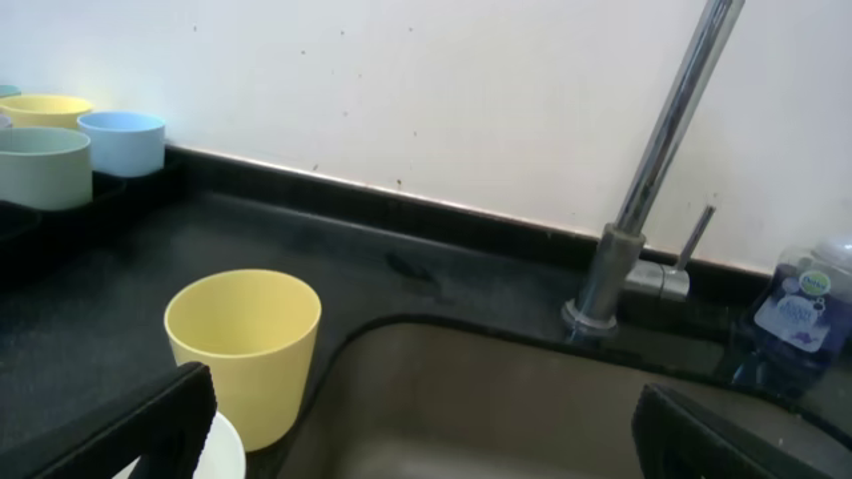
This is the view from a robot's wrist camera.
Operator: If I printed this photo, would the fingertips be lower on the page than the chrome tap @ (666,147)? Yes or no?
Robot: Yes.
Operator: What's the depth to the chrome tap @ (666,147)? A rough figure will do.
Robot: 33 cm.
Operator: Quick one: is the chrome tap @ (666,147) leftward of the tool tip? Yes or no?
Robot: No
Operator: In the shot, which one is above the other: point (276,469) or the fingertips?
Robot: The fingertips.
